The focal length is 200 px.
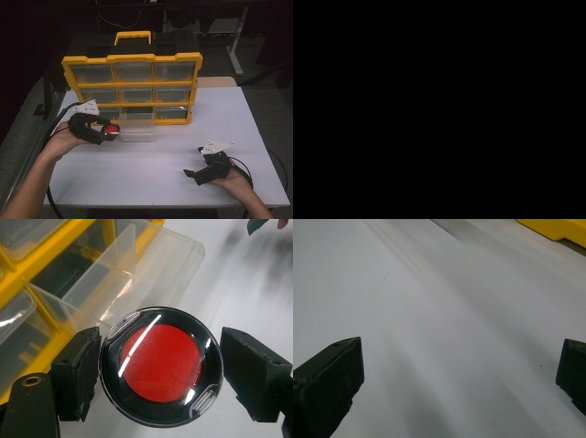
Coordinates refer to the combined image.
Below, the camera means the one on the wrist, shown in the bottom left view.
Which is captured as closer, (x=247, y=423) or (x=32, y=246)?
(x=32, y=246)

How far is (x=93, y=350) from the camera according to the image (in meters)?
0.084

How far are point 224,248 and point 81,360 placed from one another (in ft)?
1.139

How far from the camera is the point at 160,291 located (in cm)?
29.3

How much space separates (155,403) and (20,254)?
0.445ft

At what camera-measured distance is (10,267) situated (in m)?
0.132

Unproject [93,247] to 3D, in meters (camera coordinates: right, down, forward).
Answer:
(-0.069, -0.106, 0.258)

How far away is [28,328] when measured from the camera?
0.183 meters

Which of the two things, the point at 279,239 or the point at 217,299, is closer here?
the point at 217,299

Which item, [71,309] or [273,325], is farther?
[273,325]

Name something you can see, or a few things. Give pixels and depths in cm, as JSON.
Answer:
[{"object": "glossy round red-centred disc", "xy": [160, 366], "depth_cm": 8.6}]

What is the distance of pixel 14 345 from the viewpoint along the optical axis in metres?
0.175

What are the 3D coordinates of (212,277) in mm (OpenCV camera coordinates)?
(103, -80, 310)

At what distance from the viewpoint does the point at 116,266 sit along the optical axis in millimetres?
229

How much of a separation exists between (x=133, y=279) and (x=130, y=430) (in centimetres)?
20.5

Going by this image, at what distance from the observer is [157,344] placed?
0.294ft

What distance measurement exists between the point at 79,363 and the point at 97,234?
212mm

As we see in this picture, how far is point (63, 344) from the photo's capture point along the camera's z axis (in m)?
0.219
